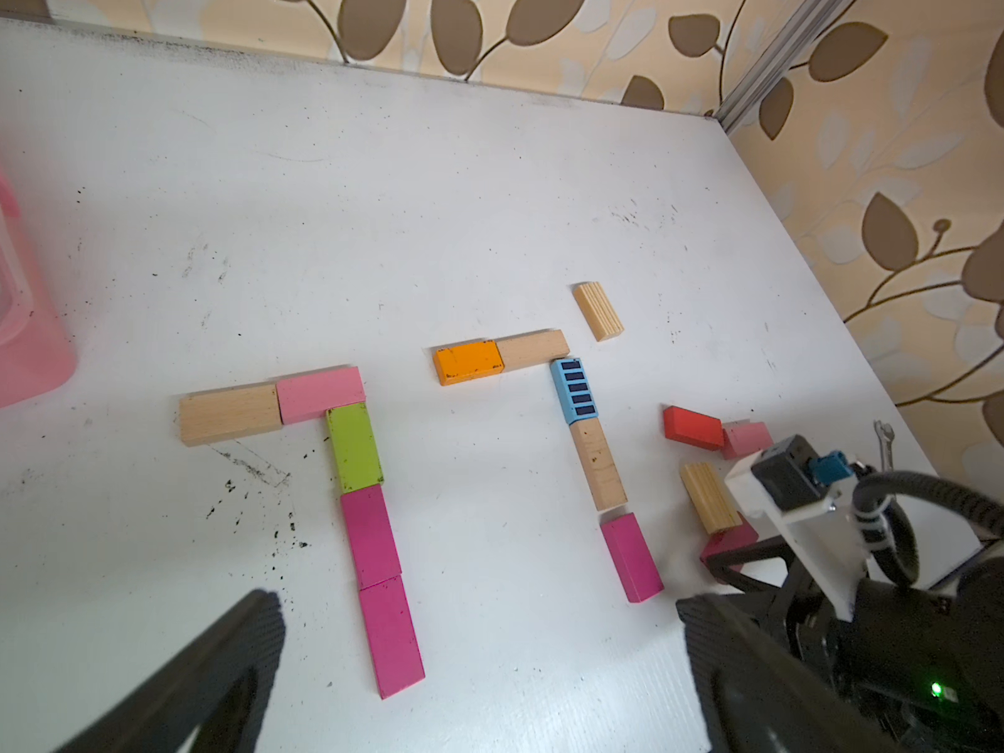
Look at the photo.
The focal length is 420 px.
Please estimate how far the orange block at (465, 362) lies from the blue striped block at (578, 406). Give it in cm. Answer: ~11.2 cm
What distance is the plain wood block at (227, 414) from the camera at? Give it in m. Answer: ~0.290 m
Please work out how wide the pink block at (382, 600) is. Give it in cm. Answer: ~2.9 cm
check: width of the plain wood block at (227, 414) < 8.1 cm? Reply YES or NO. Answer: YES
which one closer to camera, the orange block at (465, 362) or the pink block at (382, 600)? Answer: the pink block
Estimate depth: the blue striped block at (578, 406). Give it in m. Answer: ~0.389 m
